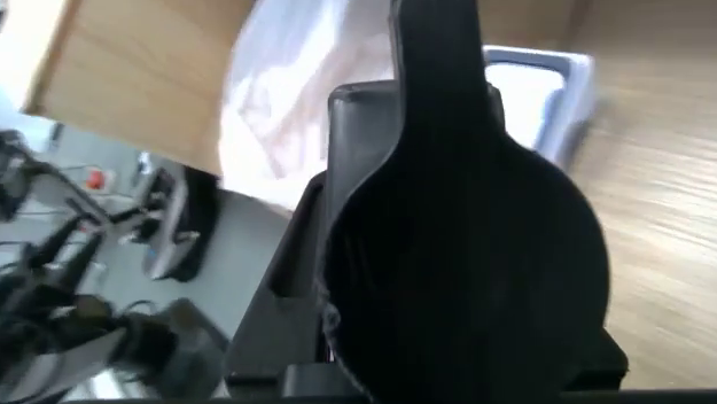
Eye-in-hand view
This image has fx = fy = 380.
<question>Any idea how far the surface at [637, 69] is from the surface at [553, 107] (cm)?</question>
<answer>About 9.2 cm</answer>
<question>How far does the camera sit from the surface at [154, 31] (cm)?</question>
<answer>About 62.9 cm</answer>
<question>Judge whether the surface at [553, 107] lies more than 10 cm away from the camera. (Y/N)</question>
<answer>Y</answer>
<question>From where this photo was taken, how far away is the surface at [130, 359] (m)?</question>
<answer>About 0.540 m</answer>
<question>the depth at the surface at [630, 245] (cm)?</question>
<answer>About 28.0 cm</answer>
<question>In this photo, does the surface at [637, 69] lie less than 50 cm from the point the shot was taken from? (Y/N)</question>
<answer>Y</answer>
